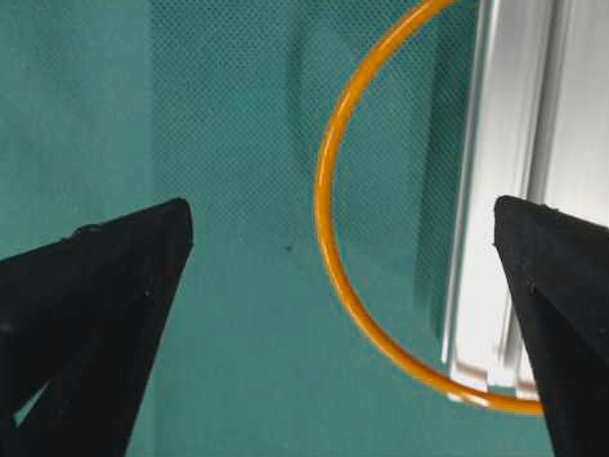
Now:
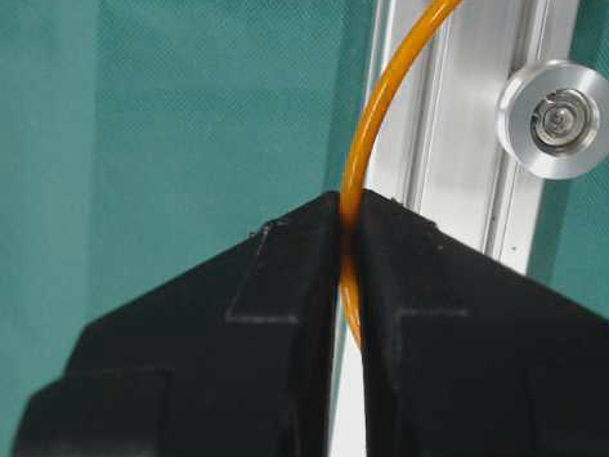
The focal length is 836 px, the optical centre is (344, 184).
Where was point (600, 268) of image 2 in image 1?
out of view
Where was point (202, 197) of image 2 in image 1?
out of view
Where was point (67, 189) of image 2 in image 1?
out of view
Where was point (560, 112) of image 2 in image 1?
out of view
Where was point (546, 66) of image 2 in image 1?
out of view
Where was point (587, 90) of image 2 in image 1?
out of view
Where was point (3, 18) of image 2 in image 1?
out of view
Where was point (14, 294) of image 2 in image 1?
[66, 73]
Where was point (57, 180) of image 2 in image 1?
out of view
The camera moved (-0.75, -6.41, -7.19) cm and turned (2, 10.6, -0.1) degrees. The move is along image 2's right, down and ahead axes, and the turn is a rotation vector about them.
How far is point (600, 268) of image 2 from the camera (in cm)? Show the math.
Same point in image 1: out of view, so can't triangulate
Depth by eye ≈ 32.8 cm
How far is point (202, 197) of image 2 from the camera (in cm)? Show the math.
Same point in image 1: out of view, so can't triangulate
Depth by eye ≈ 29.8 cm
